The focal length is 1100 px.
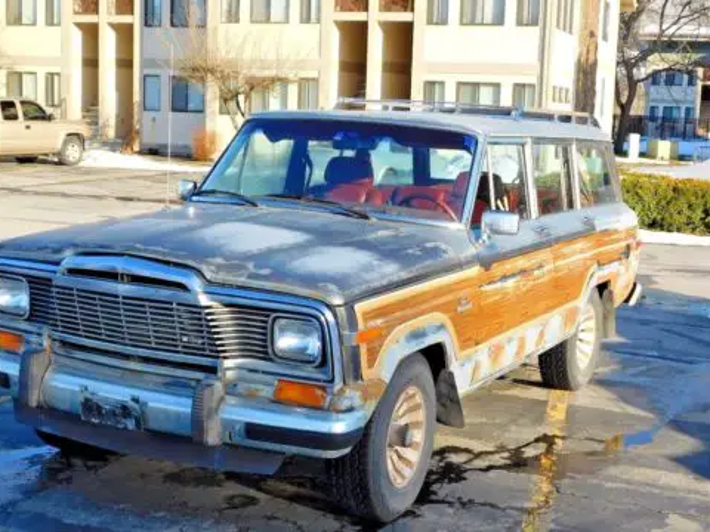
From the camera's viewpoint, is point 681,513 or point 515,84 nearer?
point 681,513

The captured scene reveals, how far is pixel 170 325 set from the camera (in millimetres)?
4897

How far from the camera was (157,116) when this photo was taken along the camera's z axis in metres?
39.8

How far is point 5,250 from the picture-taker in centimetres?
547

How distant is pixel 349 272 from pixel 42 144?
26442mm

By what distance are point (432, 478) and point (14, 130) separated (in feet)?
80.6

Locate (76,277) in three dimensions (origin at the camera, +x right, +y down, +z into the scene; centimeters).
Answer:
(-129, 5, 510)

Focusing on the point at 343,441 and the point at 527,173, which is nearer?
the point at 343,441

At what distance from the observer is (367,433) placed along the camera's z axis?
4965mm

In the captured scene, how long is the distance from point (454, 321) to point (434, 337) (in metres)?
0.29

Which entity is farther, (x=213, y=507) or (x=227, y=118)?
(x=227, y=118)

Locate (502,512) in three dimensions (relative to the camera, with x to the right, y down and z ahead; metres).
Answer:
(0.74, 1.24, 5.53)

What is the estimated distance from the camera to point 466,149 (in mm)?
6368

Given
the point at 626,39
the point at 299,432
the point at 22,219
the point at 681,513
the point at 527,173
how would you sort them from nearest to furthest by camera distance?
1. the point at 299,432
2. the point at 681,513
3. the point at 527,173
4. the point at 22,219
5. the point at 626,39

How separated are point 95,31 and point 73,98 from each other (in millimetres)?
2848

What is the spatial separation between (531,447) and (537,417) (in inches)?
28.0

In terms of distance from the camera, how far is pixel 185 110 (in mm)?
39671

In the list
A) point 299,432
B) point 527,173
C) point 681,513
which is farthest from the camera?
point 527,173

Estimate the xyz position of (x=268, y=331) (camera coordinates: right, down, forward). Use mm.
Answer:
(-375, 286, 4771)

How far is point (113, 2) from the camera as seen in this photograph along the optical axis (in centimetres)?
4086

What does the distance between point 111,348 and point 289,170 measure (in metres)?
1.86

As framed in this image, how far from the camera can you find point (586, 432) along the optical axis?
7.10 meters

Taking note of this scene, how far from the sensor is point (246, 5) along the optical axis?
38.5 metres
